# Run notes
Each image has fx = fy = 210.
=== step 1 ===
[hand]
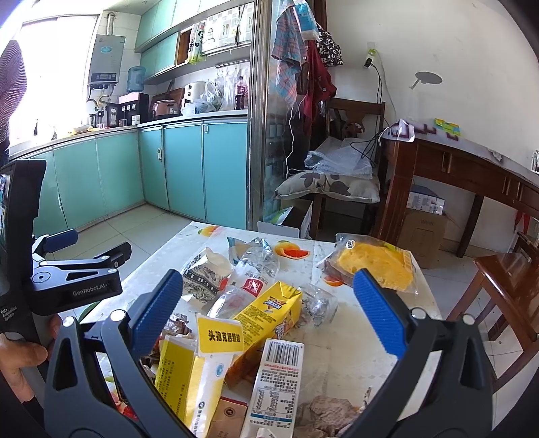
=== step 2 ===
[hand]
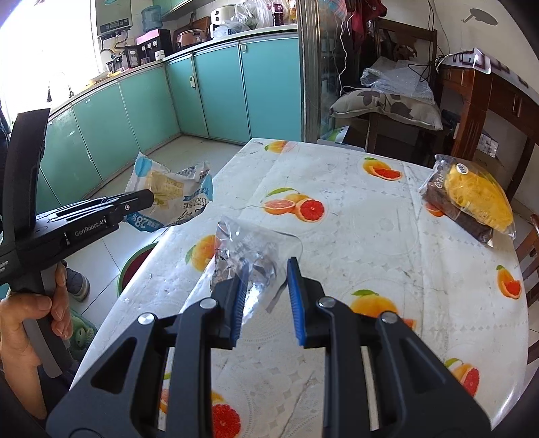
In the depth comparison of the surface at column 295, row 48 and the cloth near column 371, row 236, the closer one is the cloth near column 371, row 236.
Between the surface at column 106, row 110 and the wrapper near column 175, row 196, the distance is 153.4 cm.
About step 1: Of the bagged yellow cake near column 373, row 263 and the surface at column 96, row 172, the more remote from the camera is the surface at column 96, row 172.
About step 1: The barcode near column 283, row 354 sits 15.5 cm from the camera.
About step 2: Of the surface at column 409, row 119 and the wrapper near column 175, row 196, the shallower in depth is the wrapper near column 175, row 196.
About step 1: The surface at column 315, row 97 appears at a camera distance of 100.5 cm.
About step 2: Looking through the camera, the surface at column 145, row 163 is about 18.0 cm away.
